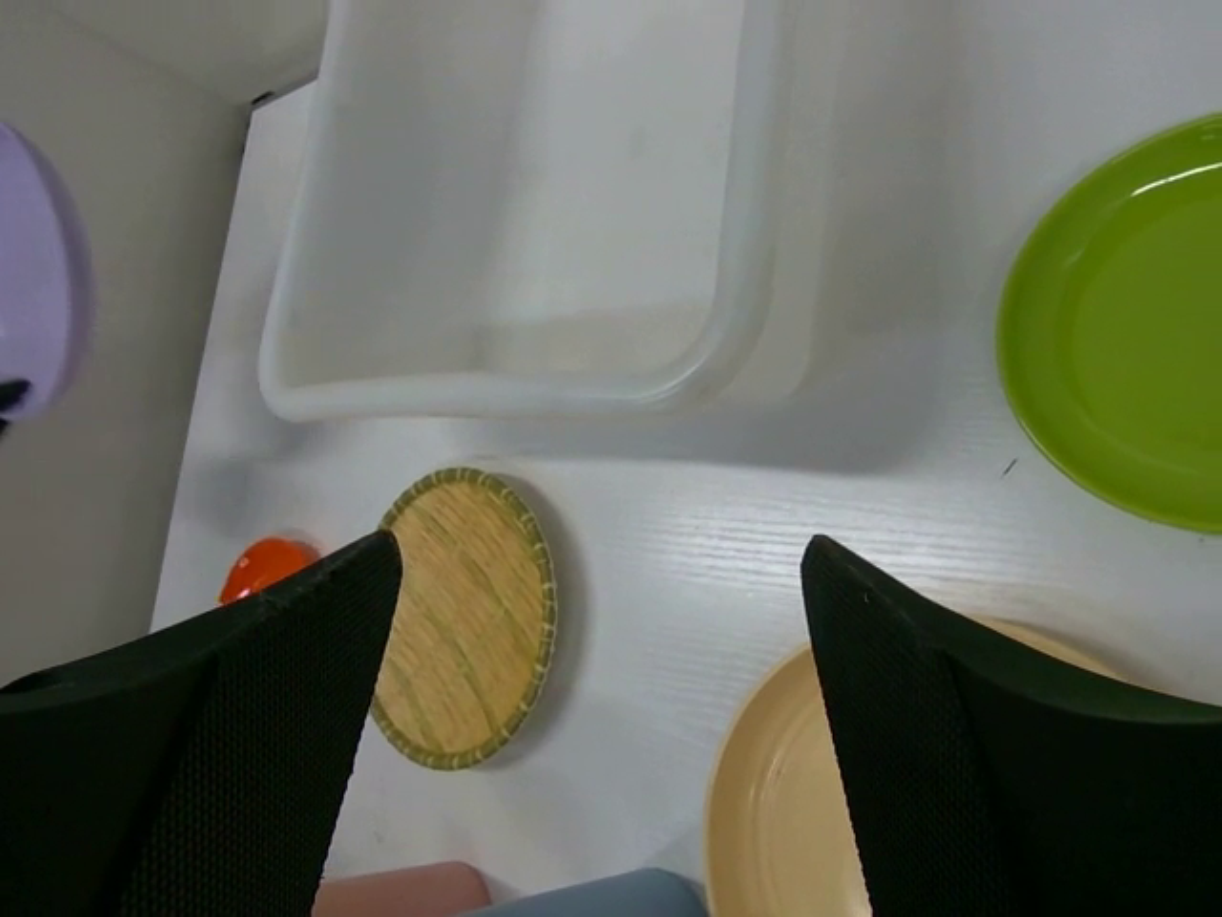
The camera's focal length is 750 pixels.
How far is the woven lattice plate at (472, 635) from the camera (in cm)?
43.3
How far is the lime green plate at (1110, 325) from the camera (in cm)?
28.8
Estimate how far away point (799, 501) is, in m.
0.351
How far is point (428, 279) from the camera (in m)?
0.494
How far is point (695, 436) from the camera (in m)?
0.391
